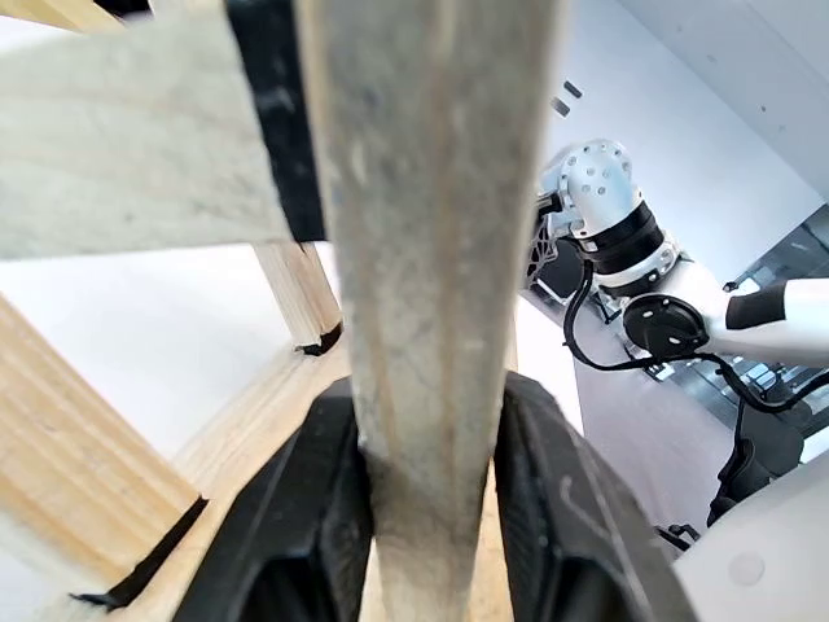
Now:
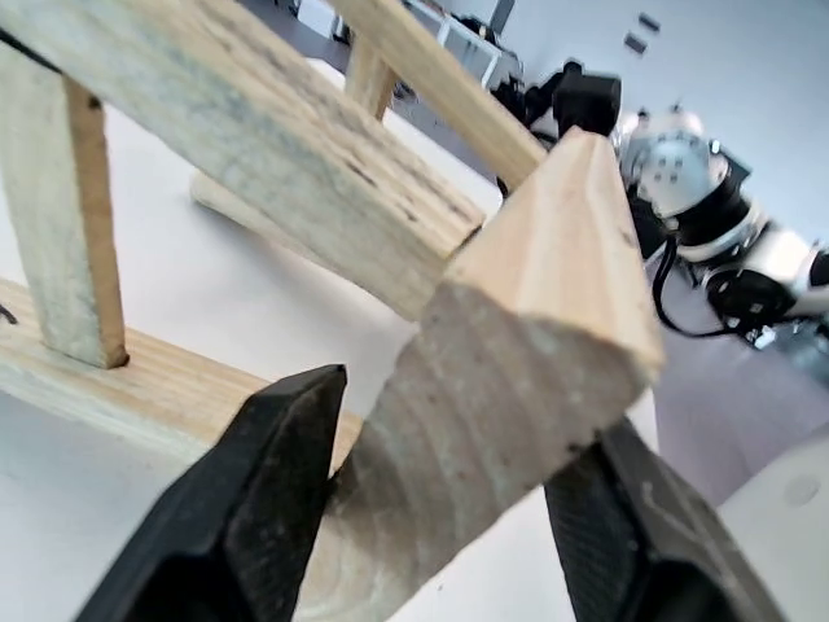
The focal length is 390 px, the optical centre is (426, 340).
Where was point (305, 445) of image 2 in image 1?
on the gripper
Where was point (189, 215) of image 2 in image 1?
hidden
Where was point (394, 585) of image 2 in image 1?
moved
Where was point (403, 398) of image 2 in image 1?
moved
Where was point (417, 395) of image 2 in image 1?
moved
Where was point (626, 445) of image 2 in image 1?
on the gripper
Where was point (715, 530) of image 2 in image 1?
on the gripper
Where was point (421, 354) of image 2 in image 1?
moved
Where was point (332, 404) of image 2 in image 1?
on the gripper
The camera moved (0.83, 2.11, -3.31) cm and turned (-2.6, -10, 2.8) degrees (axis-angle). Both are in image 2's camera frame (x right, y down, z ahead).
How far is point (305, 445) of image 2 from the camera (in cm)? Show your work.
In image 1: it moves with the camera, so can't triangulate
Depth ≈ 7.1 cm
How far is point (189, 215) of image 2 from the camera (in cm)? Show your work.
In image 1: hidden, so can't triangulate
Depth ≈ 27.6 cm
